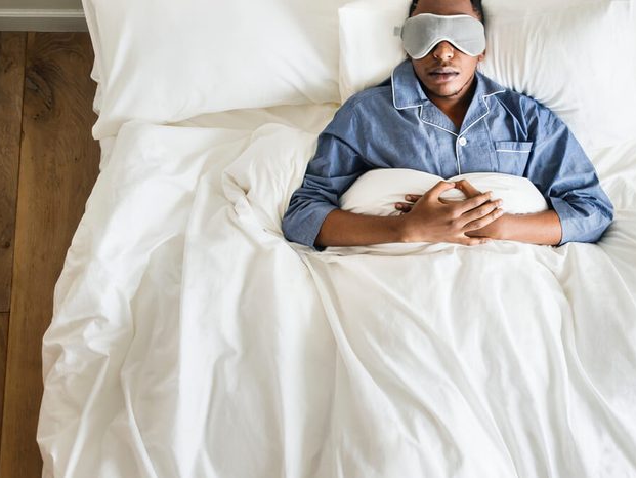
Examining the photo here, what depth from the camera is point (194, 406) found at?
1091 millimetres

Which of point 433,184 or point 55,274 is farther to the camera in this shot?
point 55,274

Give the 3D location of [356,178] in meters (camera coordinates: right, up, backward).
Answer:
(0.07, 0.11, -1.36)

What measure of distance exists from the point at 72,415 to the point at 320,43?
83 cm

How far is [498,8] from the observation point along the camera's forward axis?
4.51 ft

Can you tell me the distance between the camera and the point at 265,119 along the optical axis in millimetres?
1513

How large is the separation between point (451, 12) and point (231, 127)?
504mm

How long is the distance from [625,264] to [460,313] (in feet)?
1.09

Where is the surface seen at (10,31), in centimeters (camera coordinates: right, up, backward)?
(-78, 52, -184)

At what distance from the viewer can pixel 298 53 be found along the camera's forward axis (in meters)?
1.44

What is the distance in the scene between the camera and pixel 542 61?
1.35m

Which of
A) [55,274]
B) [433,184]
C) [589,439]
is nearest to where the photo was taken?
[589,439]

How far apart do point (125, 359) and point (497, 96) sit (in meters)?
0.82

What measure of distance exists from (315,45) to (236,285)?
1.80 feet

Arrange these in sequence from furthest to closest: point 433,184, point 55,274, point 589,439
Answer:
point 55,274
point 433,184
point 589,439

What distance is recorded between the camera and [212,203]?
52.1 inches

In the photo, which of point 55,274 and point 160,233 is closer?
point 160,233

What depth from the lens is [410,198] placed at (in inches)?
49.1

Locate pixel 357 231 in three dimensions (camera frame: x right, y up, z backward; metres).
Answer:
(0.07, 0.01, -1.24)

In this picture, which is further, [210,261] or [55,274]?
[55,274]

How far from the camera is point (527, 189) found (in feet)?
4.18

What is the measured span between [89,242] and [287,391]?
18.4 inches

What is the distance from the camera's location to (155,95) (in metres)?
1.43
